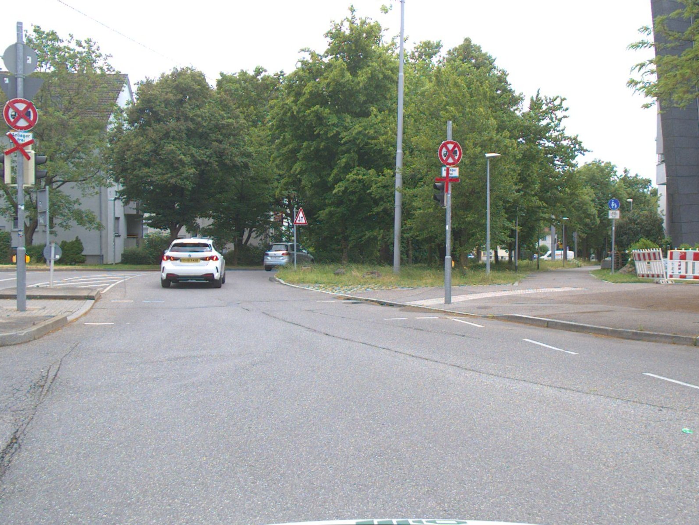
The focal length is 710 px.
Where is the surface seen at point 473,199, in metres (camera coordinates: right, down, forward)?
(4.42, -2.13, 24.91)

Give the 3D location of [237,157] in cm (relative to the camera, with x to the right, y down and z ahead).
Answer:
(-658, -592, 4182)

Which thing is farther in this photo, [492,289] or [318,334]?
[492,289]

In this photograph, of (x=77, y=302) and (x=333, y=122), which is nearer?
(x=77, y=302)

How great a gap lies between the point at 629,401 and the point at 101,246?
50578mm

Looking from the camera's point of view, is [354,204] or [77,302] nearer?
[77,302]

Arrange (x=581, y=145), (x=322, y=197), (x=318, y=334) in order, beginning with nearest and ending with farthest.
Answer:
(x=318, y=334)
(x=322, y=197)
(x=581, y=145)

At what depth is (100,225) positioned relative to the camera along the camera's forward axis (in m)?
47.4

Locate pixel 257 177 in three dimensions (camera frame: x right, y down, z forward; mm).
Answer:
(-6115, -5395, 47552)

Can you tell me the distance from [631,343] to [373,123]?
1993 cm

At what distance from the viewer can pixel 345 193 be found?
31.9 m

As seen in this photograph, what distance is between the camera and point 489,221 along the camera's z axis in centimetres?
2542

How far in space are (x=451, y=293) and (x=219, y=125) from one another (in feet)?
87.2

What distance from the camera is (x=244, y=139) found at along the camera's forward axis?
141ft

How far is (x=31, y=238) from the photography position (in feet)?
156

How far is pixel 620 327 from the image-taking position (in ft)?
39.3

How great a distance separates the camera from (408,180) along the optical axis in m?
30.9

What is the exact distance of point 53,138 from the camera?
45531 mm

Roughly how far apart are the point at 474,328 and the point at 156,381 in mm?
6468

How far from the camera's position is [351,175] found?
3395 centimetres

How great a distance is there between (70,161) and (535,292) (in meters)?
39.4

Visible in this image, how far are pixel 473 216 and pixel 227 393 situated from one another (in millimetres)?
18715

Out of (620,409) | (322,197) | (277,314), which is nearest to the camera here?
(620,409)
